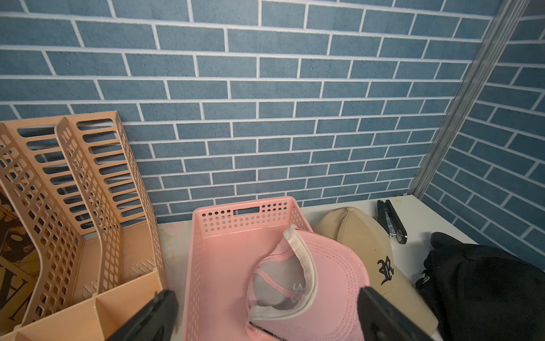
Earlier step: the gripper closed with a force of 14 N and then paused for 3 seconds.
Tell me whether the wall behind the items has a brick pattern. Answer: Yes, the wall has a brick pattern.
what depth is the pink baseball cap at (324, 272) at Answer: From where the picture was taken, the pink baseball cap at (324, 272) is about 314mm away.
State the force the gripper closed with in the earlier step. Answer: 14 N
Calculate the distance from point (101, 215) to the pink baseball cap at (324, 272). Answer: A straight line from point (101, 215) to the pink baseball cap at (324, 272) would be 437mm long.
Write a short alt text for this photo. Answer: Caps and plastic baskets against a blue brick-patterned wall
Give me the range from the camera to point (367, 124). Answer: In this image, the depth of point (367, 124) is roughly 515mm.
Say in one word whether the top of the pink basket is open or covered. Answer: Open
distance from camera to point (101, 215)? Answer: Relative to the camera, point (101, 215) sits at a depth of 381mm.
